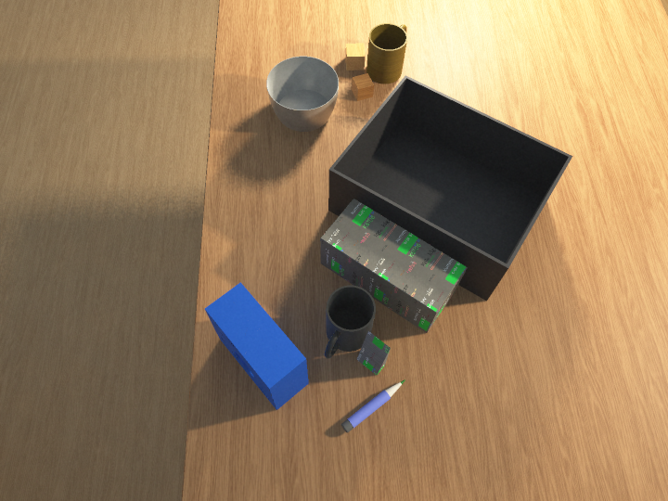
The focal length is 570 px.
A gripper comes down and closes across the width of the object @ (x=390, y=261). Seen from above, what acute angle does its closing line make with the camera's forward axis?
About 36 deg.
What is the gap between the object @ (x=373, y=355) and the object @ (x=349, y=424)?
About 29 mm.
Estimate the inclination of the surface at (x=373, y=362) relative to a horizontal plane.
About 77 deg.
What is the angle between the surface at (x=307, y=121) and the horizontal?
About 81 deg.
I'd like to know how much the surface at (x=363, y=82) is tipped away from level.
About 1 deg.
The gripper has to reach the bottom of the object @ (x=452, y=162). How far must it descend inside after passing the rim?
About 130 mm.
